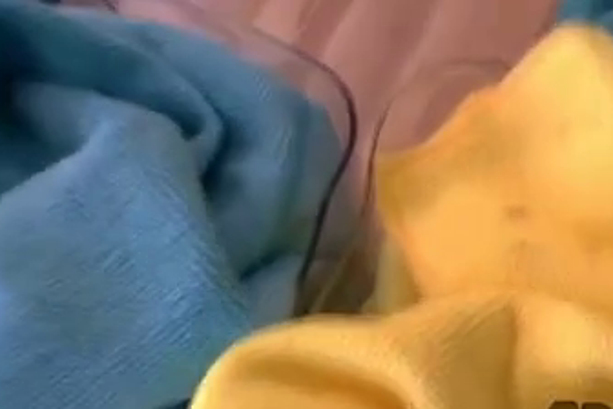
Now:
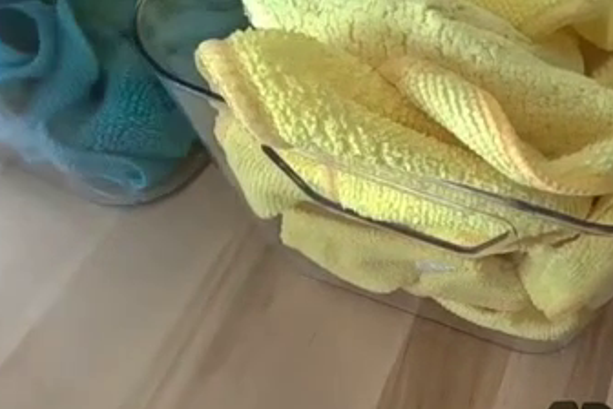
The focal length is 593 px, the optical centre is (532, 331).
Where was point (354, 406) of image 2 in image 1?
out of view
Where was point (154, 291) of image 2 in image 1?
out of view
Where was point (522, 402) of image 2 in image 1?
out of view
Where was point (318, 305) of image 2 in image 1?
out of view
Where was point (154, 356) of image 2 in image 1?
out of view
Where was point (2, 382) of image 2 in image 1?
out of view
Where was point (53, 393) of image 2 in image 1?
out of view
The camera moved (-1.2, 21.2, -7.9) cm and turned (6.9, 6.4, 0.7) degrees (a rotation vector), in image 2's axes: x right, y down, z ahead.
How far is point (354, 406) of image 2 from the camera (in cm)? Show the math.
Match in image 1: out of view, so can't triangulate
Estimated depth ≈ 22.6 cm
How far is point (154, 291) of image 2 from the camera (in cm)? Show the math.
Match in image 1: out of view, so can't triangulate
Estimated depth ≈ 23.5 cm
